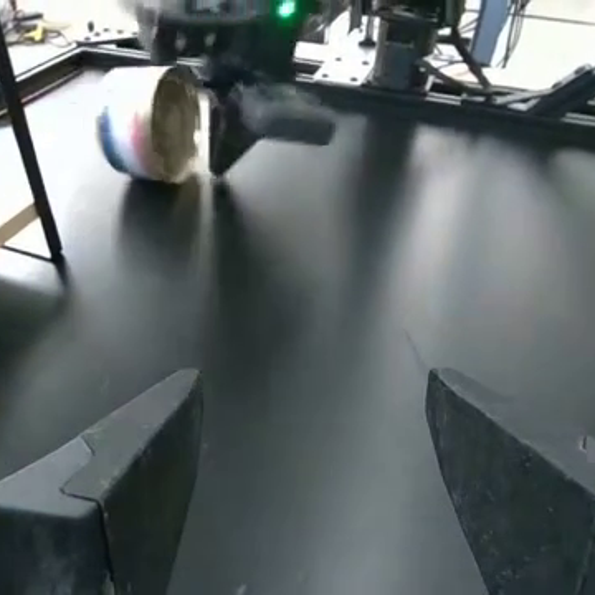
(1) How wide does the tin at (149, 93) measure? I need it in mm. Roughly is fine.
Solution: 75 millimeters
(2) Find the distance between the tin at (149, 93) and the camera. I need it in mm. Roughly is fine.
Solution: 372 millimeters
